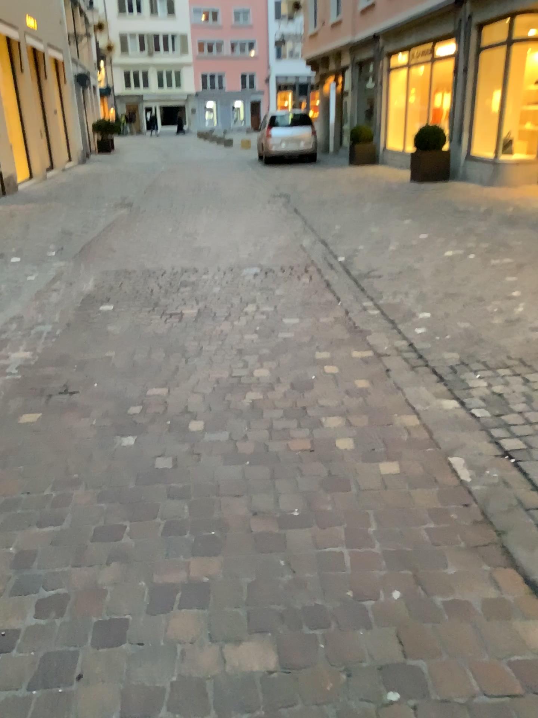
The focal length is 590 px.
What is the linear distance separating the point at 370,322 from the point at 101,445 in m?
2.19

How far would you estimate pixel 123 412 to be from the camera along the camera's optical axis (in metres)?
2.86

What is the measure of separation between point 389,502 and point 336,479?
233 millimetres

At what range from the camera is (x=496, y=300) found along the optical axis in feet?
14.5

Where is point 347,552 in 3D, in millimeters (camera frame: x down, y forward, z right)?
(638, 1871, 252)

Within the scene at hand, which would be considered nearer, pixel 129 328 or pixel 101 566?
pixel 101 566

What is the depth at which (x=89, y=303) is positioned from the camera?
475 centimetres

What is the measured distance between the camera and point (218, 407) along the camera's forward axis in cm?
289

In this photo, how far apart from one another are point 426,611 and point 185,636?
663 mm

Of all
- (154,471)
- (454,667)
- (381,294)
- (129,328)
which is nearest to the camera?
(454,667)

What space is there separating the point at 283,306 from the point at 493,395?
1970 mm

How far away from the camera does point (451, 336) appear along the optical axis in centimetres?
376

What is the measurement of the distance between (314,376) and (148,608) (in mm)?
1779

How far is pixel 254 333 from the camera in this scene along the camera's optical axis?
12.9ft

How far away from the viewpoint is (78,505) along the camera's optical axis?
2.16 m

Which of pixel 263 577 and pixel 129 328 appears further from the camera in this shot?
pixel 129 328

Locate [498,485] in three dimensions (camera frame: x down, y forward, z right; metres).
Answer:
(0.50, 2.21, 0.86)

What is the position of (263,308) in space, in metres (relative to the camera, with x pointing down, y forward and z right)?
(-0.32, 4.46, -0.03)

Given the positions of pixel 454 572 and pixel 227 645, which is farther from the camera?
pixel 454 572

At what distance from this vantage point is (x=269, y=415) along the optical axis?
110 inches

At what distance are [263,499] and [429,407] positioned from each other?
1099 mm

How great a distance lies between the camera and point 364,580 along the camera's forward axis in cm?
175

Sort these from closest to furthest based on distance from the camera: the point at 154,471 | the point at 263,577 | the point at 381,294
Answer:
the point at 263,577
the point at 154,471
the point at 381,294
